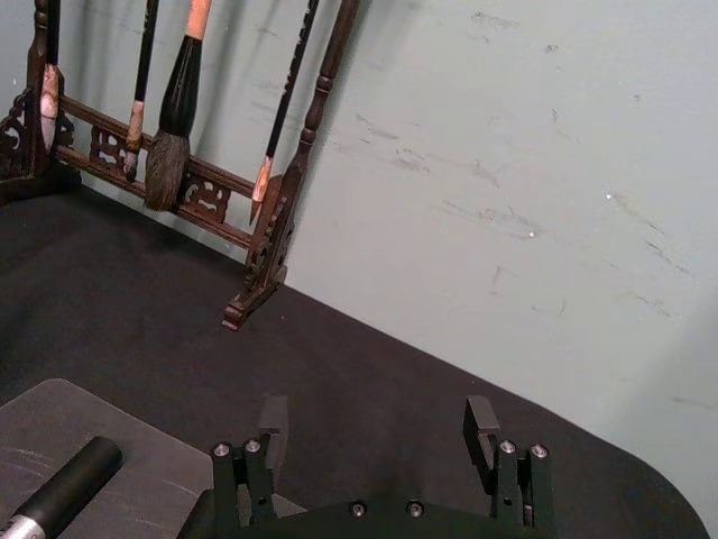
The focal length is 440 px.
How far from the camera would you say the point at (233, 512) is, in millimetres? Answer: 118 millimetres
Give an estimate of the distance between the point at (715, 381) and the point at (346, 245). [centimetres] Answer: 33.8 centimetres
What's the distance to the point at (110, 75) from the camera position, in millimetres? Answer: 439 millimetres
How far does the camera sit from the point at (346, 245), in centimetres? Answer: 42.2 centimetres
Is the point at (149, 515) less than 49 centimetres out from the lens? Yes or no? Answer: yes
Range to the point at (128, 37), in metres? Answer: 0.418 metres
